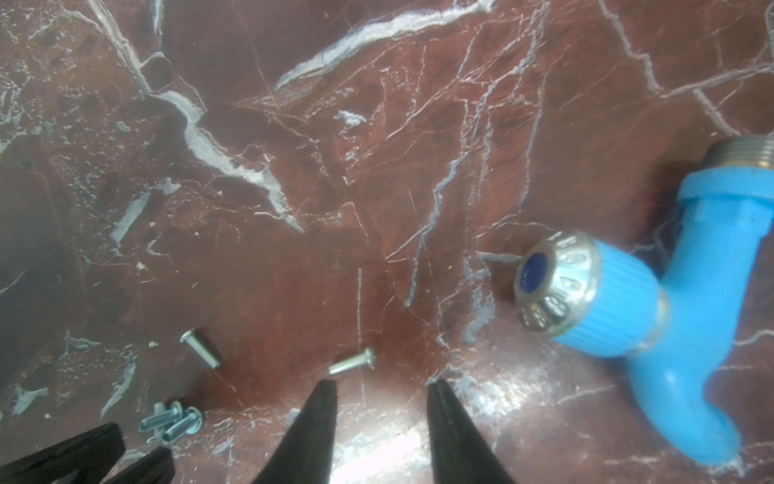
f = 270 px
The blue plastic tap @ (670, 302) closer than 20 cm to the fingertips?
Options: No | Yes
Yes
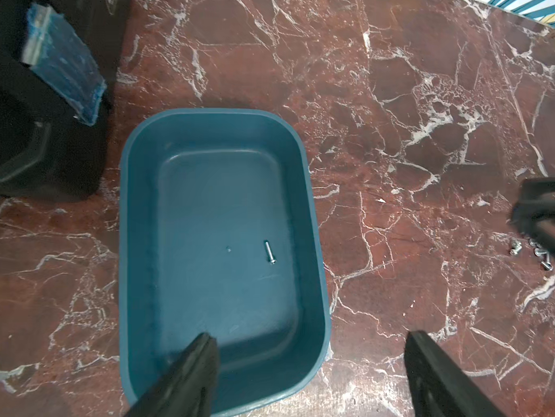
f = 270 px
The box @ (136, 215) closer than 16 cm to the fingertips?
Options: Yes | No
No
